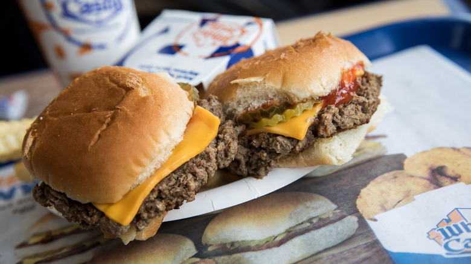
<question>The point at x=350, y=122 from the point at x=434, y=147, distance? In cm, please. Answer in a sentence.</question>
<answer>In the real scene, the point at x=350, y=122 and the point at x=434, y=147 are separated by 4.7 centimeters, point to point.</answer>
<question>What's the camera depth reading for the beef patty at x=161, y=191? In cm, please. Answer in a sentence.</question>
<answer>The camera sees the beef patty at x=161, y=191 at a depth of 16.5 centimeters.</answer>
<question>Is the point at x=434, y=147 at a shallower depth than the melted cheese slice at x=176, y=159? Reply YES or NO.</question>
<answer>NO.</answer>
<question>What's the distance between the point at x=268, y=204 and the white paper plate at x=237, y=192? In cm, please. Answer in a sentence.</question>
<answer>As the crow flies, the point at x=268, y=204 to the white paper plate at x=237, y=192 is 1.6 centimeters.</answer>
<question>How far apart, point to point, are the paper food wrapper at x=199, y=44 and the melted cheese slice at x=176, y=159? In cm, please. Answer in a sentence.</question>
<answer>As the crow flies, the paper food wrapper at x=199, y=44 to the melted cheese slice at x=176, y=159 is 9.4 centimeters.</answer>
